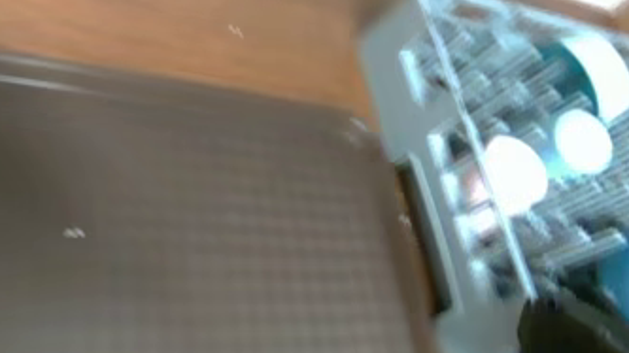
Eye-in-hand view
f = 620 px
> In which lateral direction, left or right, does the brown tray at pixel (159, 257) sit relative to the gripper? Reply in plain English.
Should be left.
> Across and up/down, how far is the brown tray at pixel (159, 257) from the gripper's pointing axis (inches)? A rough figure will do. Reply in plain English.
Move the gripper 2 inches left and 9 inches down.
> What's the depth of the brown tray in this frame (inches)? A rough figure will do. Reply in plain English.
I'd say 18 inches.
